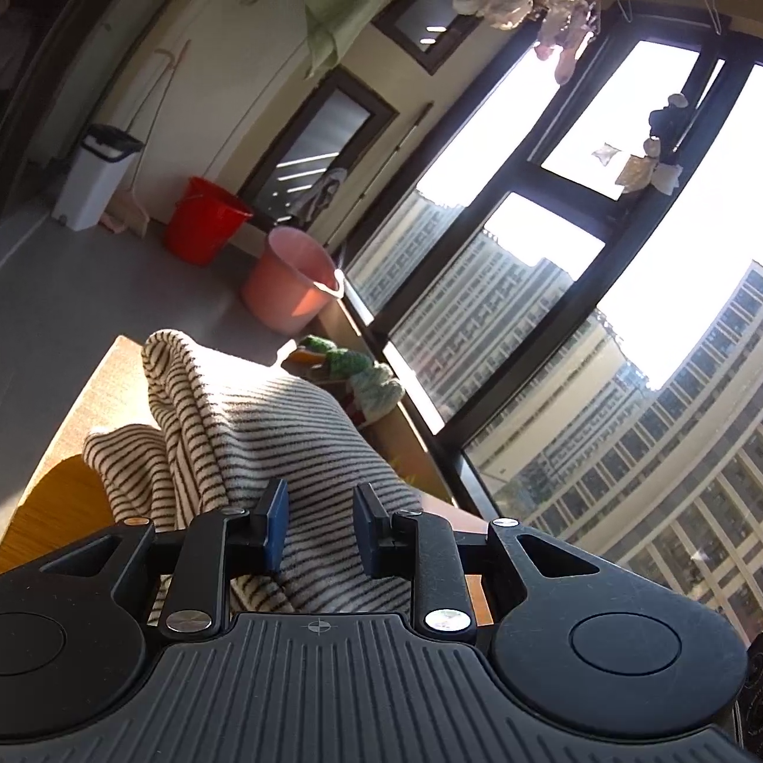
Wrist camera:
**In the photo, is the white bin at (108, 149) further right or further left than the pink bucket at (294, 279)?**
left

**Is the pink bucket at (294, 279) too wide relative to a 0.69 m gripper opening? Write 1 for yes and 0 for no.**
0

**Ignoring horizontal offset, is the white bin at (108, 149) down or up from the pink bucket at (294, 279) in the frame?**
up

